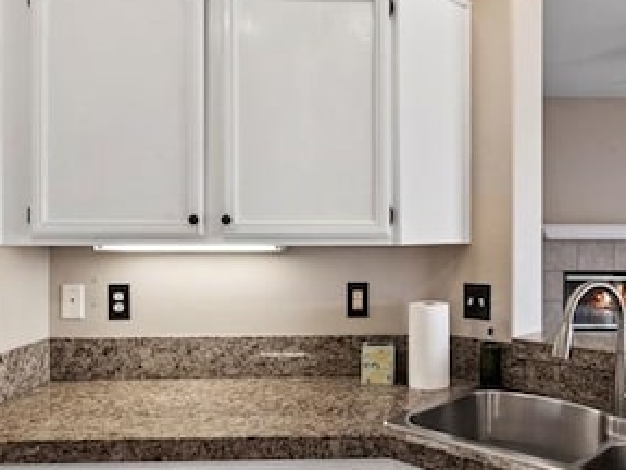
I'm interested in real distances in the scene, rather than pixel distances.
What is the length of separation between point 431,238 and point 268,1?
0.88m

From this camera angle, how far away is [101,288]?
247 cm

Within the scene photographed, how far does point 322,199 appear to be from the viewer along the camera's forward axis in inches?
83.0

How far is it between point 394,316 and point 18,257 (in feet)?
4.02

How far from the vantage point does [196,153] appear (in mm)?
2088

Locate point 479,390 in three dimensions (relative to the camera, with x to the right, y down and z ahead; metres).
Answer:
(0.53, 0.49, 2.12)

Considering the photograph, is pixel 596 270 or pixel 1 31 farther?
pixel 596 270

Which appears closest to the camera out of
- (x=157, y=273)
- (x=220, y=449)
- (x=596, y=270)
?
(x=220, y=449)

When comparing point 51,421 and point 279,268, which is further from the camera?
point 279,268

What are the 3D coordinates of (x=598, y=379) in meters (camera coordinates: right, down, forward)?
(0.84, 0.42, 1.93)

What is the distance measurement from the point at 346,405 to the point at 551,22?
2952 mm

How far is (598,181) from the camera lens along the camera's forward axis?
608 centimetres

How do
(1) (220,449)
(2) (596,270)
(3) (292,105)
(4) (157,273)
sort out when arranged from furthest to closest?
(2) (596,270) → (4) (157,273) → (3) (292,105) → (1) (220,449)

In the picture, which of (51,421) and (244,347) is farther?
(244,347)

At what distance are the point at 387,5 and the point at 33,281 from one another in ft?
4.71

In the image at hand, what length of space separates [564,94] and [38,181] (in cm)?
505

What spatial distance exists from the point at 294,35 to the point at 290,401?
43.1 inches

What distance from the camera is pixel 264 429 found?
181 centimetres

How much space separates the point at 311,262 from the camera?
8.03 feet

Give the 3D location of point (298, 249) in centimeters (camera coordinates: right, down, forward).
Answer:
(-4, 5, 244)

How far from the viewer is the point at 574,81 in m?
5.46

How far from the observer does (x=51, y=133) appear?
2.12 metres

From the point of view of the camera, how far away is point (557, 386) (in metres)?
2.01
